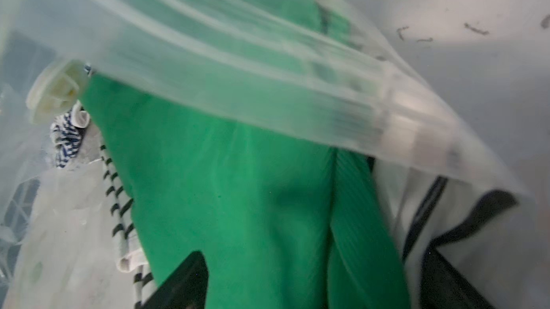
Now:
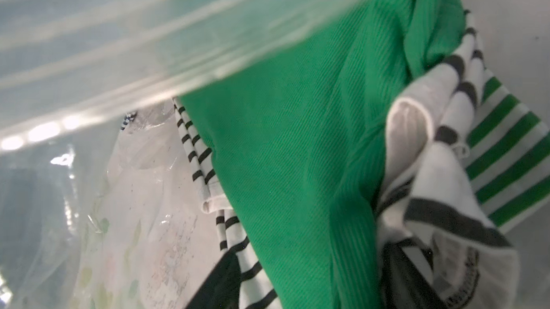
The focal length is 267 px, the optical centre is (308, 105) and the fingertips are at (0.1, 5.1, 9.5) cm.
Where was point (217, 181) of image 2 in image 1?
[136, 234]
